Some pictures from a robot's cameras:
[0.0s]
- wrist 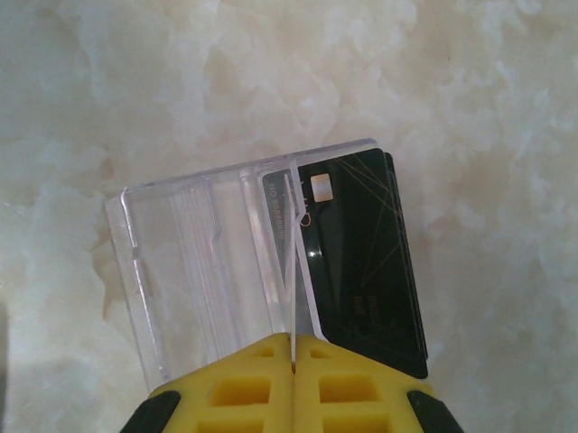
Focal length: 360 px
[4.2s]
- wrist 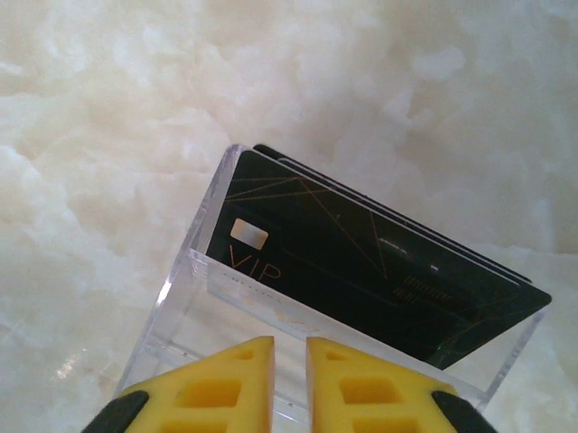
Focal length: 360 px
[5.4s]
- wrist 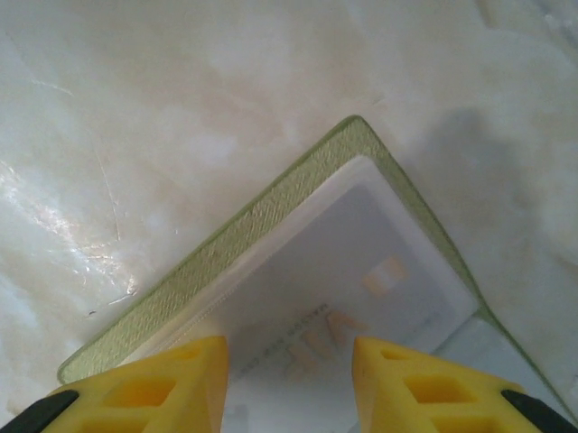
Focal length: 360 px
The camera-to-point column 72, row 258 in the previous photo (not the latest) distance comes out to 16 cm.
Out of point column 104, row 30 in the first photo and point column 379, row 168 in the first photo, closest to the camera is point column 379, row 168 in the first photo.
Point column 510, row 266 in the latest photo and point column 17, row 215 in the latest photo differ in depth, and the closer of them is point column 17, row 215 in the latest photo.
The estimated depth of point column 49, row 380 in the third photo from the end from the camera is 17 cm.
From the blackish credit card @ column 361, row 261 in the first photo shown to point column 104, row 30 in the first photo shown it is 17 cm.
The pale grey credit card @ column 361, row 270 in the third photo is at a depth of 11 cm.
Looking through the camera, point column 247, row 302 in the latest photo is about 11 cm away.
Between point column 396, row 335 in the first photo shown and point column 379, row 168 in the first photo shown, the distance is 7 cm.
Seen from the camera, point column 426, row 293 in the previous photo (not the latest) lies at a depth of 10 cm.
